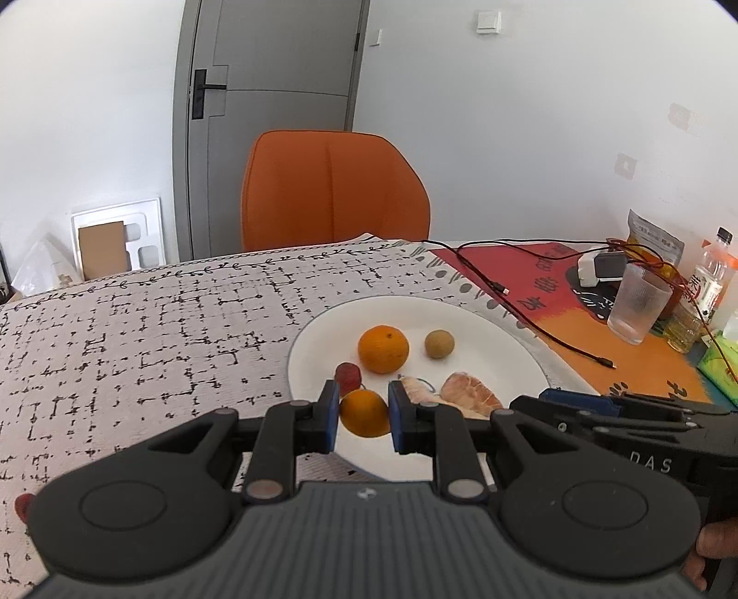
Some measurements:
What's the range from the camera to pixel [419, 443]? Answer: roughly 9.7 cm
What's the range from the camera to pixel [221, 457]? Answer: roughly 7.4 cm
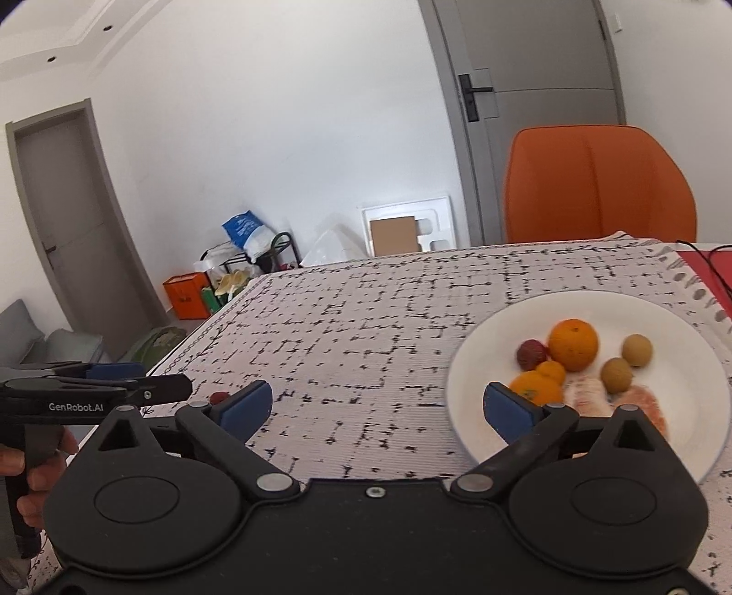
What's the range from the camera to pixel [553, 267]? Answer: roughly 36.6 cm
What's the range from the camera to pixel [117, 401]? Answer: roughly 15.2 cm
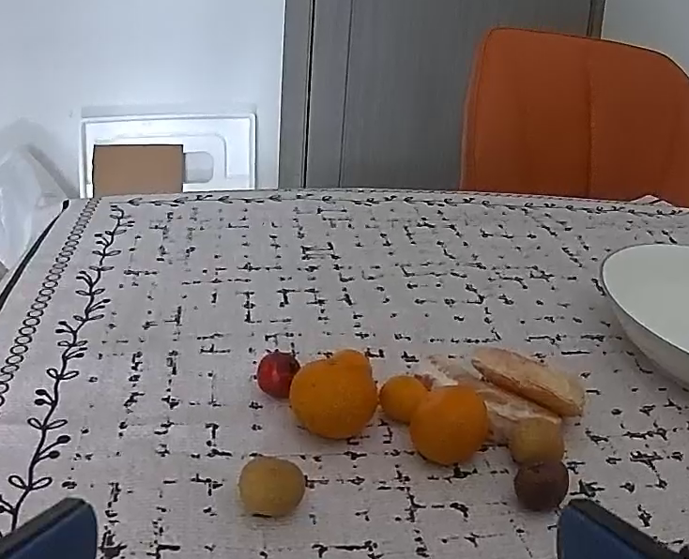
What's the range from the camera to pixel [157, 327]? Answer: roughly 41.5 cm
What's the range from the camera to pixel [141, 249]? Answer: roughly 52.0 cm
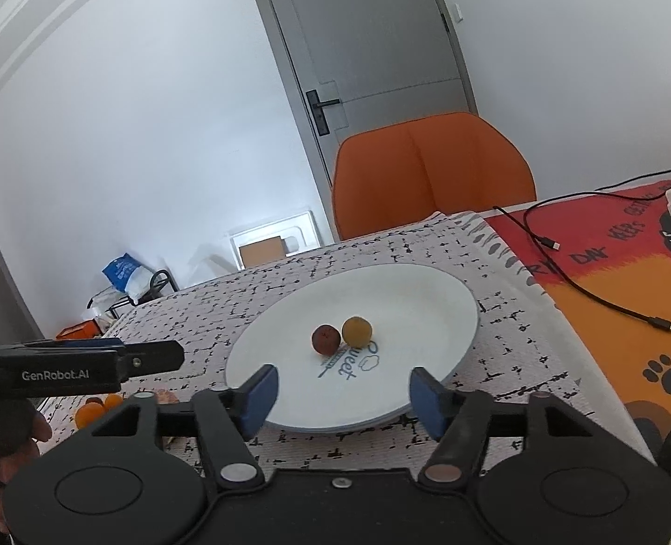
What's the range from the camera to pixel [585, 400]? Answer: roughly 16.4 cm
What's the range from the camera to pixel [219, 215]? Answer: roughly 179.5 cm
